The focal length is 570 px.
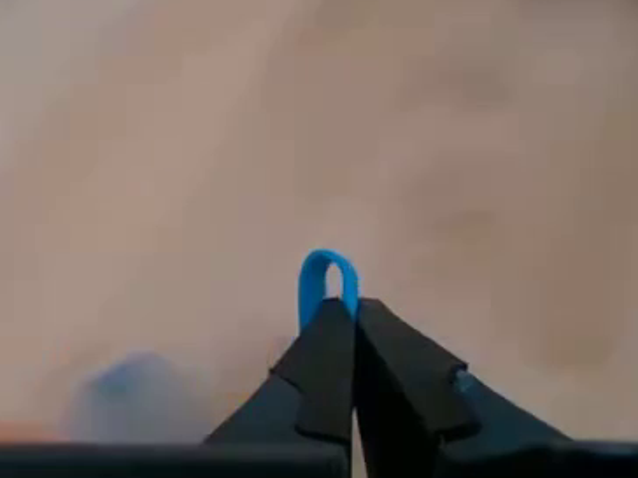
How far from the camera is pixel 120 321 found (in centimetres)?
16.2

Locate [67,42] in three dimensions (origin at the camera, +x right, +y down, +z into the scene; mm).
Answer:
(-84, -66, 186)

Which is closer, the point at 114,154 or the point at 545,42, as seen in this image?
the point at 114,154

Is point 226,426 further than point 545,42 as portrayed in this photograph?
No

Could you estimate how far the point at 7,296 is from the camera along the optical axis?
0.160 metres

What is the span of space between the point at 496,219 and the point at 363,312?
0.345 ft

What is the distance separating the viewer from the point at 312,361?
3.07 inches

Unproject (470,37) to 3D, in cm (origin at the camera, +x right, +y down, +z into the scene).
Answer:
(5.6, -7.4, 21.0)

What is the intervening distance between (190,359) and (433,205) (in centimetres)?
9.1

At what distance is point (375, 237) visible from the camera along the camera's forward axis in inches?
7.12

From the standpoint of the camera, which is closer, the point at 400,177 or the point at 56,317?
the point at 56,317

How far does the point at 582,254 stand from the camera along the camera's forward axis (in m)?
0.190

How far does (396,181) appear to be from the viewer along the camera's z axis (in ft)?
0.617

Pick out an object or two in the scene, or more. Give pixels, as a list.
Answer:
- small blue rubber band [328,286]

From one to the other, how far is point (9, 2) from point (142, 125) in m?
0.065

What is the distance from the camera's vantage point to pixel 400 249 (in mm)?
181

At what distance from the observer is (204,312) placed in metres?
0.166
